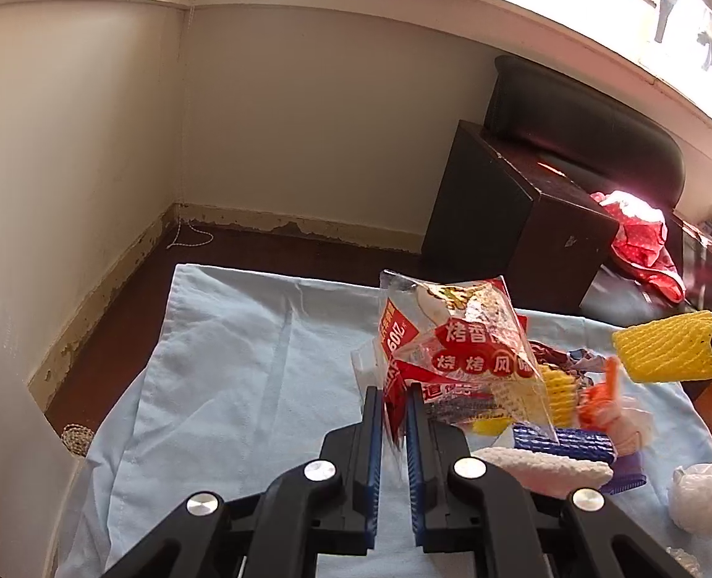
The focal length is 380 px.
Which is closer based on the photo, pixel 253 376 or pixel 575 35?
pixel 253 376

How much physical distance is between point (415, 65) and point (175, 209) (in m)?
0.983

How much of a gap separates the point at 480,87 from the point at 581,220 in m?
0.731

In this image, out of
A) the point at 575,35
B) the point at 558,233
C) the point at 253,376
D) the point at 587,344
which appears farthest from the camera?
the point at 575,35

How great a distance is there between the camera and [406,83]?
1065 mm

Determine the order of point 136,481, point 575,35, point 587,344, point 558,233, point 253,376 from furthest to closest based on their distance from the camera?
point 575,35, point 558,233, point 587,344, point 253,376, point 136,481

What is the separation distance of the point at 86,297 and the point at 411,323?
3.349ft

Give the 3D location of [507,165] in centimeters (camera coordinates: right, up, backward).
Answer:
(29.6, 25.0, -69.1)

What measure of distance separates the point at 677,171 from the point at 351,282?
1.245 meters

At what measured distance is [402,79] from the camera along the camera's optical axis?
3.475ft

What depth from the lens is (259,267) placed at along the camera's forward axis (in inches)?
47.75

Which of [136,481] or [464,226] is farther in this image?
[464,226]

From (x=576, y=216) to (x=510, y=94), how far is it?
1.891ft

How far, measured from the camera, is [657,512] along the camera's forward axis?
184mm

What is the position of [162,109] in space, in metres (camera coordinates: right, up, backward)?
(-0.635, 0.574, -1.016)

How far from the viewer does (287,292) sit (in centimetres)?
31.6

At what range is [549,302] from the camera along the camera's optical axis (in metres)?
0.649

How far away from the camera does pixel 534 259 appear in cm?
60.5

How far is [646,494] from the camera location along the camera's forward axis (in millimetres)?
200

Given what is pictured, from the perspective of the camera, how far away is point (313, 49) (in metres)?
1.000

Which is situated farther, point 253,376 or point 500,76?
point 500,76

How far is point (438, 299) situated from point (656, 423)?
31.2 cm

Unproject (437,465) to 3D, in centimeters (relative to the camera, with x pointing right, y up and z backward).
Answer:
(1.8, -4.0, -7.9)
